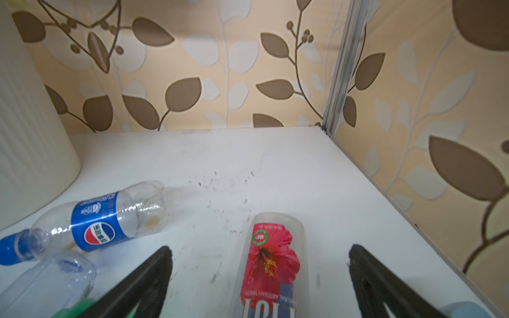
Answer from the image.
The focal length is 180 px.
Project the fingertip-to-red-flower bottle located at column 271, row 261 vector onto the approach axis: how long is it? Use millimetres. Just the number. 35
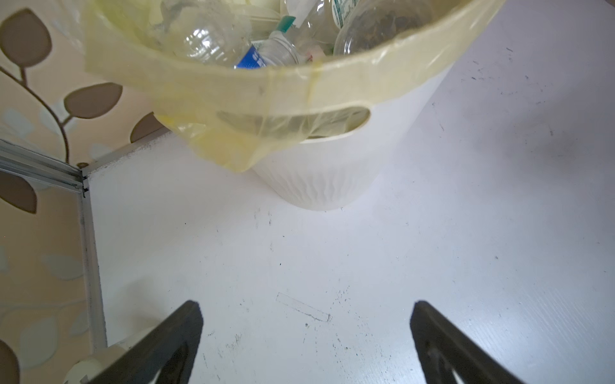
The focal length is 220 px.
Project the fingertip-to-small white cylinder located at column 99, row 362 vector onto the approach axis: how long is it? Use millimetres. Just the number. 75
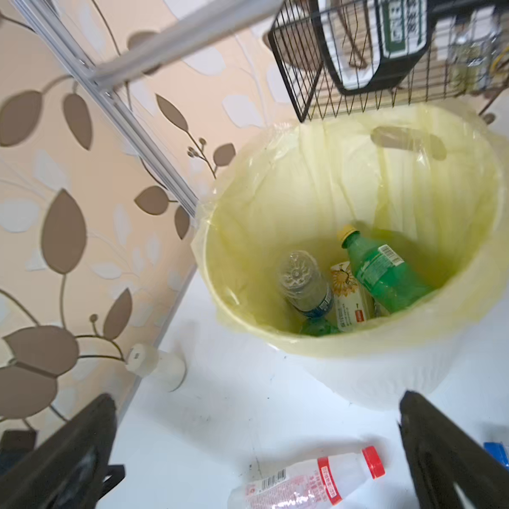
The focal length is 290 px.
Project the fingertip-to-bin located at column 370, row 374 vector onto the approach axis: how long is it? Use millimetres. Just the number. 110
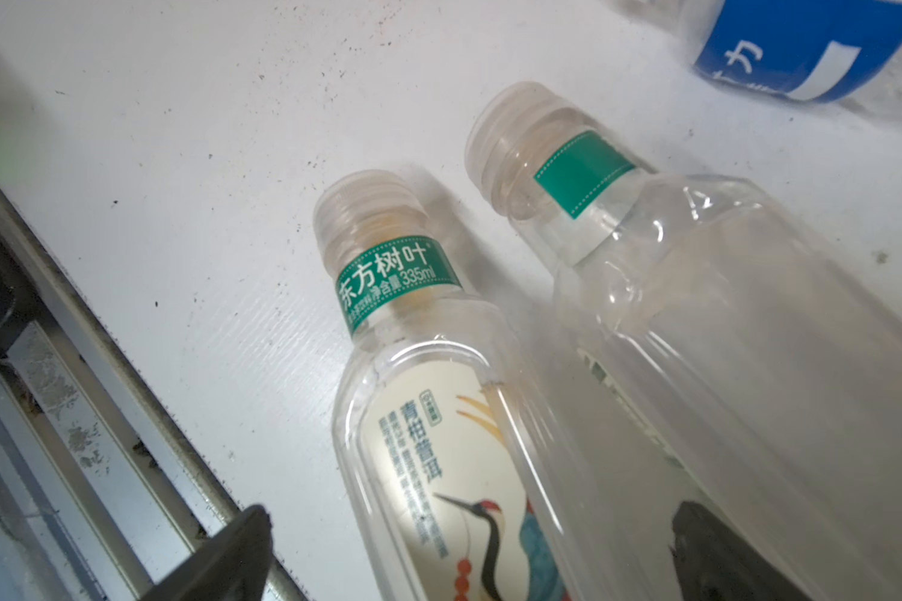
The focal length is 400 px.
Project the fingertip-to-crane bottle located at column 432, row 434 vector onto the approach axis: how long is it? Use millimetres. Just the number. 10
